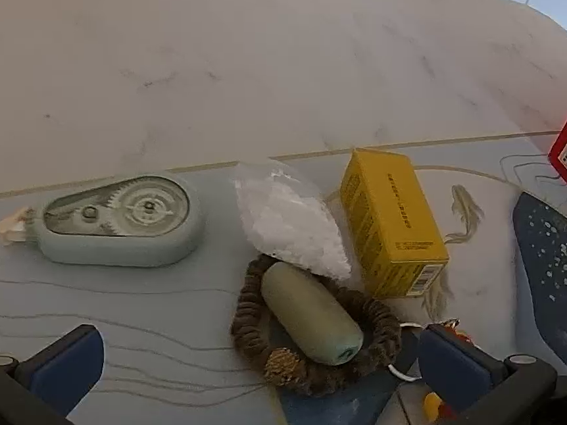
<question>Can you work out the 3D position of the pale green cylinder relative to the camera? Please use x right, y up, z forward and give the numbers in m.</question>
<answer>(0.020, -0.040, 0.193)</answer>
